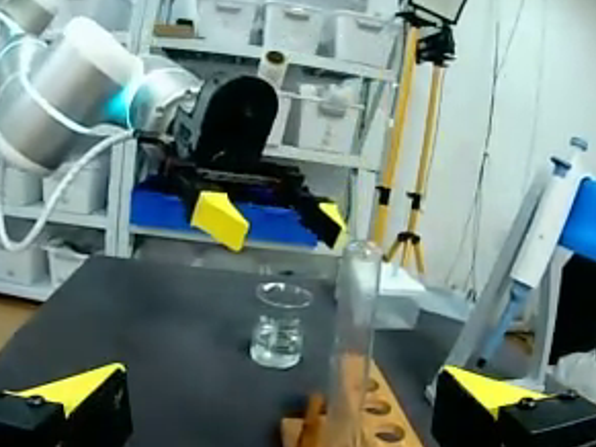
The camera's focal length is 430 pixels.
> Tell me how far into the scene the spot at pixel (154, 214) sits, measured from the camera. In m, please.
Around 1.83 metres.
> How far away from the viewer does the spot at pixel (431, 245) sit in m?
About 2.62 metres.
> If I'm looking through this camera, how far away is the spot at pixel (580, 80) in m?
I'd say 2.59 metres.
